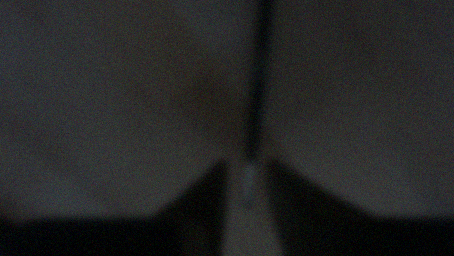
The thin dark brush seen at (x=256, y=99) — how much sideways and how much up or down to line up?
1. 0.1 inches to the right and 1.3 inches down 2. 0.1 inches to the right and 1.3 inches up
2
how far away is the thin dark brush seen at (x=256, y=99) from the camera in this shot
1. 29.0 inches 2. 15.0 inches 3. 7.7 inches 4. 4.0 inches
4
